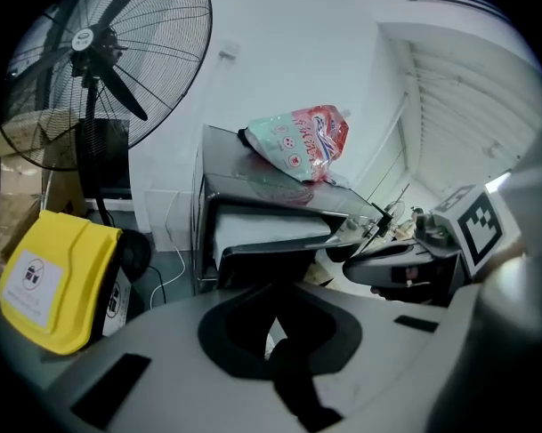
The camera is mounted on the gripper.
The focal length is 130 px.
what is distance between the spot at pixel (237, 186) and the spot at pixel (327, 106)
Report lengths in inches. 12.1 in
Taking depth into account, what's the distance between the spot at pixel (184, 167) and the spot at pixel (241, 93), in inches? 20.8 in
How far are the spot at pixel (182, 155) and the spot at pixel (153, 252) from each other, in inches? 26.7 in
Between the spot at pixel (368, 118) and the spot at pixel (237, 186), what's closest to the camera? the spot at pixel (237, 186)
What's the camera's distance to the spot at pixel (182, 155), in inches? 25.1 in
